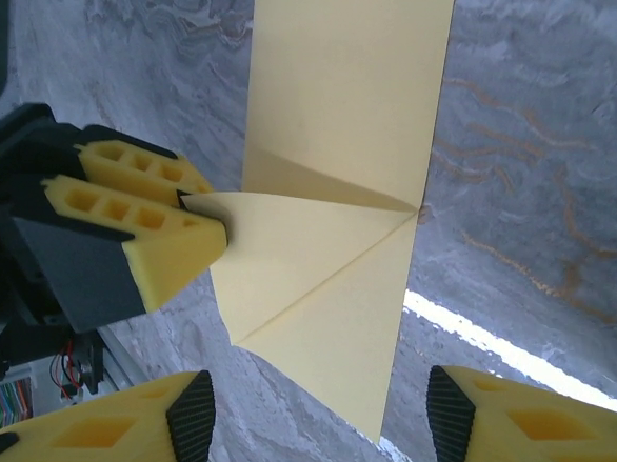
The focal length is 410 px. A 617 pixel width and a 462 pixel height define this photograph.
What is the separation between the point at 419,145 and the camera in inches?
5.13

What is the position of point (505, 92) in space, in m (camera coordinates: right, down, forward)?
(0.053, -0.037, 0.109)

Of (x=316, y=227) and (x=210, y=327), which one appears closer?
(x=316, y=227)

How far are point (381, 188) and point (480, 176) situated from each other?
0.035 metres

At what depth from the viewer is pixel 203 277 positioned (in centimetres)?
24.4

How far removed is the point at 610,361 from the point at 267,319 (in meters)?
0.139

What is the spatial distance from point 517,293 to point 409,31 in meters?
0.086

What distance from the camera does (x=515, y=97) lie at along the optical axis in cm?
10.8

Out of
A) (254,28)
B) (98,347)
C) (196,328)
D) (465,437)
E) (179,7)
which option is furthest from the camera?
(98,347)

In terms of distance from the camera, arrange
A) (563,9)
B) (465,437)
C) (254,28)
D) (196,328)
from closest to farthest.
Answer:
(465,437), (563,9), (254,28), (196,328)

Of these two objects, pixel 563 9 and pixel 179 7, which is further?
pixel 179 7

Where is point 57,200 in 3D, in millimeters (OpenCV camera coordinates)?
(-84, -10, 139)

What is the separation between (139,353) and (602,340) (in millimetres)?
329

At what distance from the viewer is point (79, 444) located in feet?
0.226

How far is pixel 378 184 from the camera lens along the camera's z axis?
0.144m

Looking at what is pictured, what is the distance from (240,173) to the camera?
8.06 inches

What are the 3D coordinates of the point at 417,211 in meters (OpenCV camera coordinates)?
(0.036, -0.007, 0.133)

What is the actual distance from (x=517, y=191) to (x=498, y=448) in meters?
0.072

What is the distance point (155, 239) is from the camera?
0.463 feet

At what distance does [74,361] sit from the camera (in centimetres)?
47.0

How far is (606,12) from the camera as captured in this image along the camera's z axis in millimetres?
91
